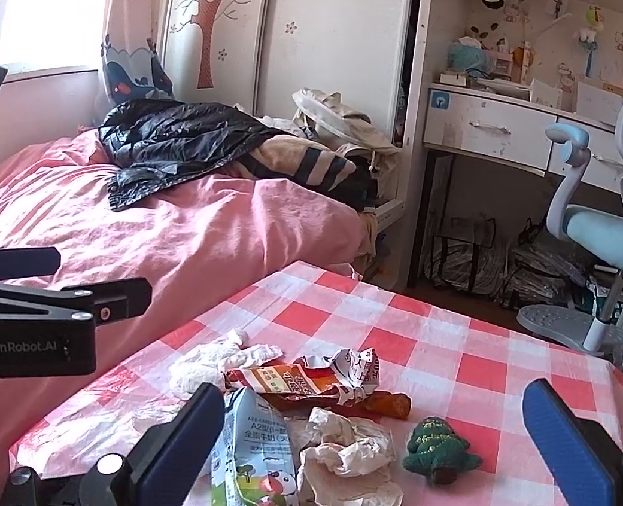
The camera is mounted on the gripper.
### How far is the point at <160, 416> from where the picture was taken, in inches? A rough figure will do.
11

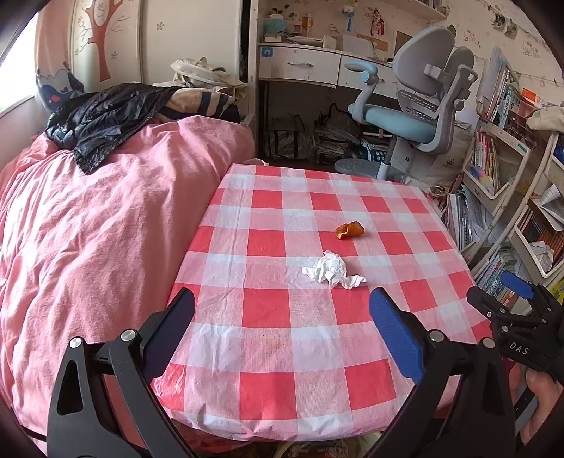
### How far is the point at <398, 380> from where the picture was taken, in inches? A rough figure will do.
7

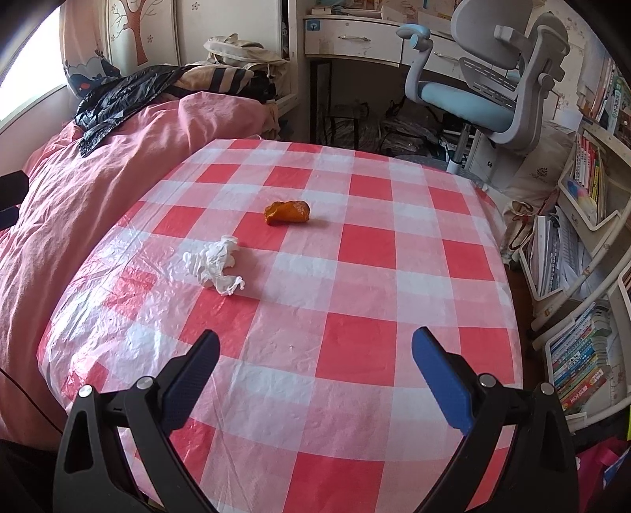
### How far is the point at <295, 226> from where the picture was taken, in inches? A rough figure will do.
10

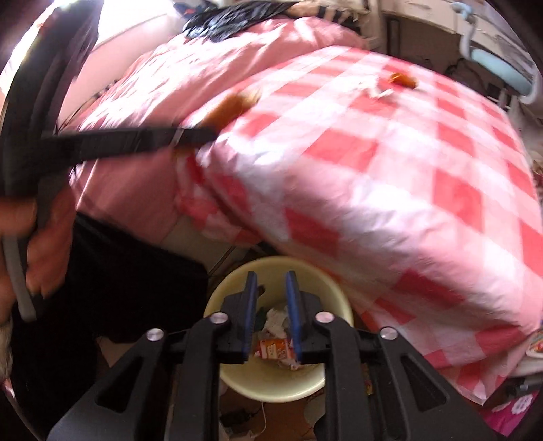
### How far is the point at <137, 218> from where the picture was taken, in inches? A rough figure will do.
11

